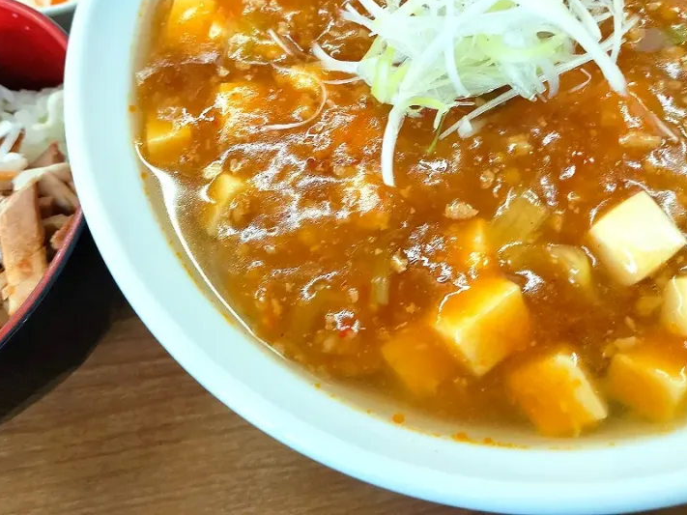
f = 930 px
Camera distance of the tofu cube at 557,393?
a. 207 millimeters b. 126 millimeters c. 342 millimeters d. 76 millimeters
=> a.
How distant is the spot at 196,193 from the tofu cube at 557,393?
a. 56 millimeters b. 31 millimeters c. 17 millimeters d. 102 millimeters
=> d.
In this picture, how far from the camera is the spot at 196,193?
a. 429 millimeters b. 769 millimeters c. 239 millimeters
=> c.
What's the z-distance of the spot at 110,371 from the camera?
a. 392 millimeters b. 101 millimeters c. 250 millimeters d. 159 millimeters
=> c.
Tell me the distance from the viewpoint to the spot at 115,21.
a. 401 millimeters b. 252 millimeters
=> b.
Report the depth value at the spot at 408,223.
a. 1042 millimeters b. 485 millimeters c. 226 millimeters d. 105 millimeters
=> c.
